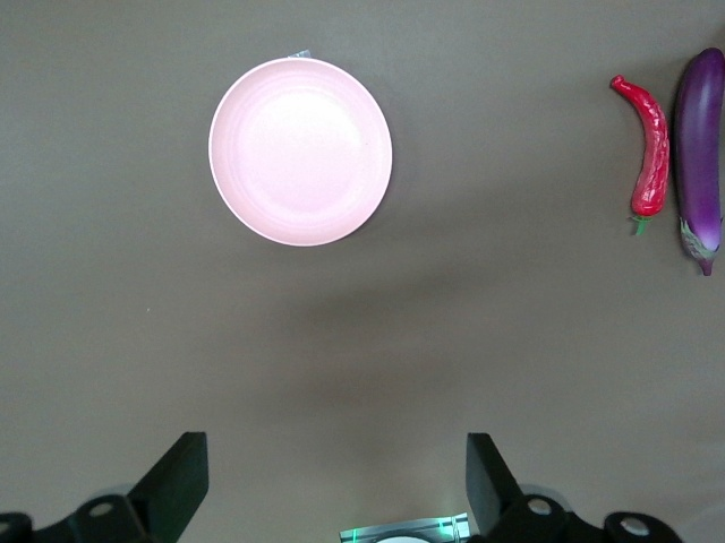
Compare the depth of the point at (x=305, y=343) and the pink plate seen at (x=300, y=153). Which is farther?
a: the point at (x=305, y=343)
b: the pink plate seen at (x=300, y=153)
a

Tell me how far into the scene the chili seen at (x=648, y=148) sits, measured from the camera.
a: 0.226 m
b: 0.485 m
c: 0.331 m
b

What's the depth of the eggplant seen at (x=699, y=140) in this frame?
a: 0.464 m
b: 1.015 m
a

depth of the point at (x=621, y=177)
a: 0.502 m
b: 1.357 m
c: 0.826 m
a

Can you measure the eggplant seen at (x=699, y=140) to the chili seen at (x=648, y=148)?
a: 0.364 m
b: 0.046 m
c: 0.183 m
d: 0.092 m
b

